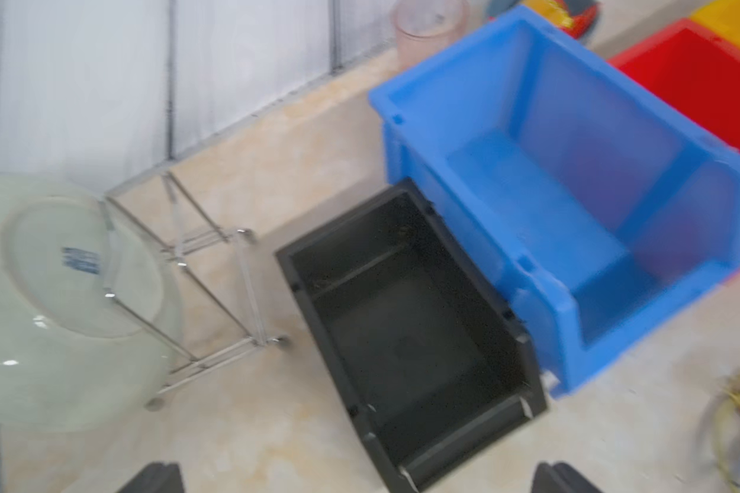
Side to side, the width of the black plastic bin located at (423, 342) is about 11.4 centimeters.
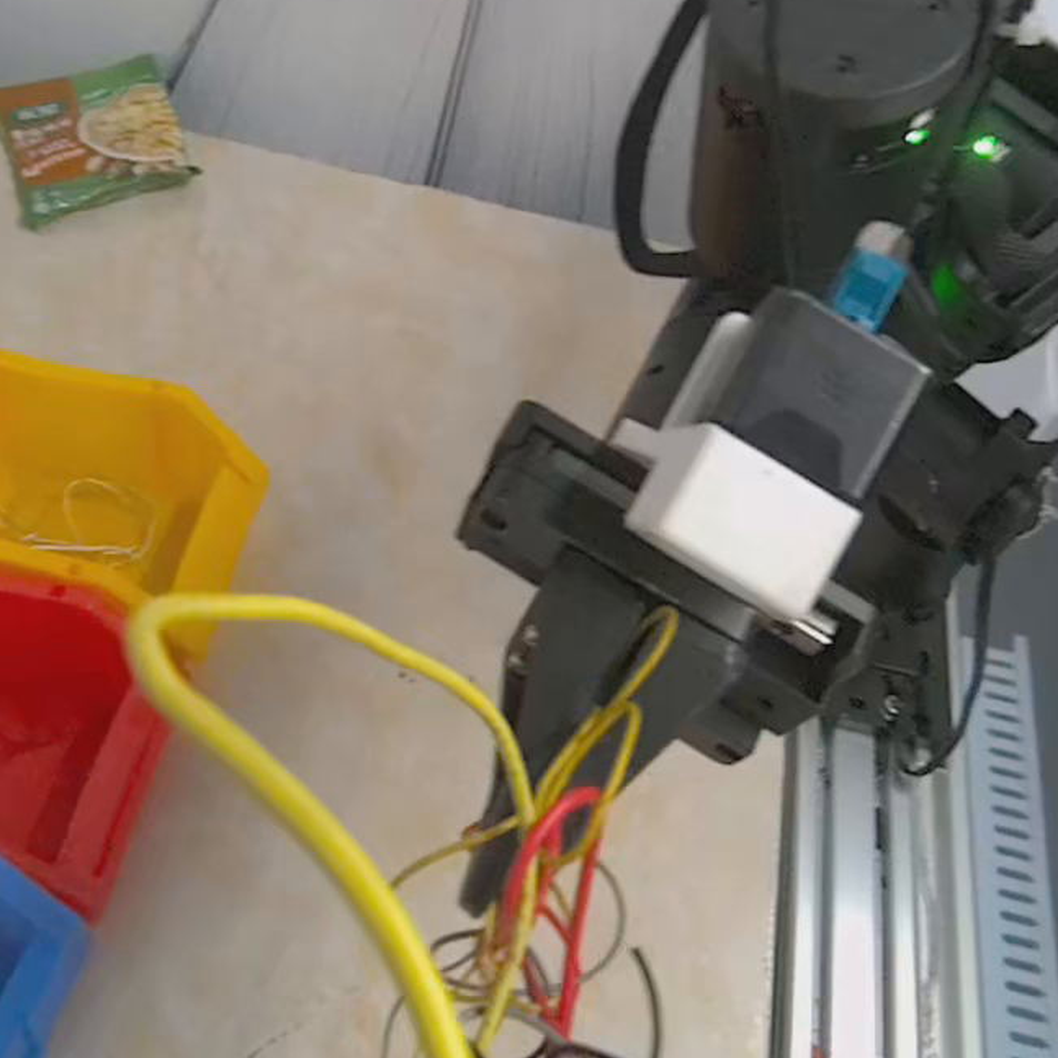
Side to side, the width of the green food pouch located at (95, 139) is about 11.7 centimeters.
